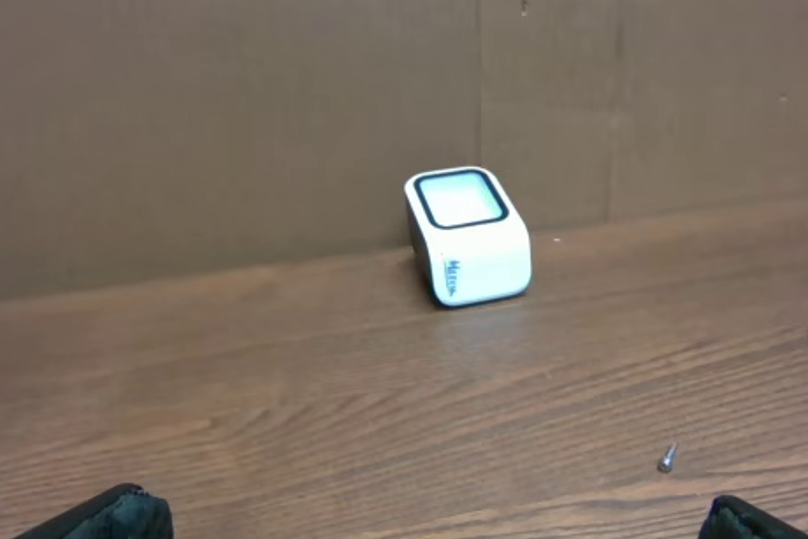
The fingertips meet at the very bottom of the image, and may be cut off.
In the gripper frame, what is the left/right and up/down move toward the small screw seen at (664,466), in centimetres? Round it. 14 centimetres to the right, 14 centimetres down
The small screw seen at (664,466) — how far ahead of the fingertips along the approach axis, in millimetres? 181 millimetres
